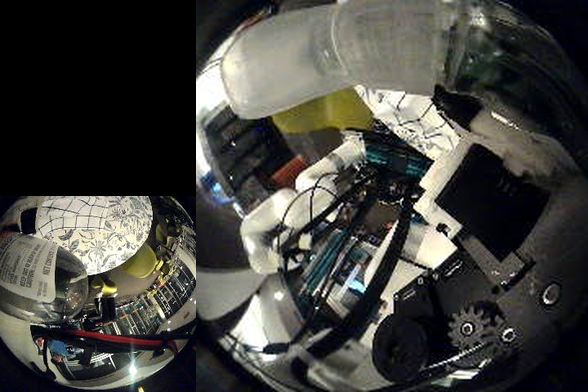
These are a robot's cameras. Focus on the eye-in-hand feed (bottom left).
Question: quick q: the spot at pixel (104,308) under 270cm from the cam? Yes or no?
Answer: yes

Question: quick q: the white cloth at (95,229) under 10cm from the cam? Yes or no?
Answer: no

Question: quick q: the spot at pixel (126,277) under 300cm from the cam? Yes or no?
Answer: yes

Question: quick q: the spot at pixel (118,272) under 300cm from the cam? Yes or no?
Answer: yes

Question: quick q: the spot at pixel (68,242) under 41cm from the cam? Yes or no?
Answer: yes

Question: quick q: the spot at pixel (60,238) under 38cm from the cam? Yes or no?
Answer: yes

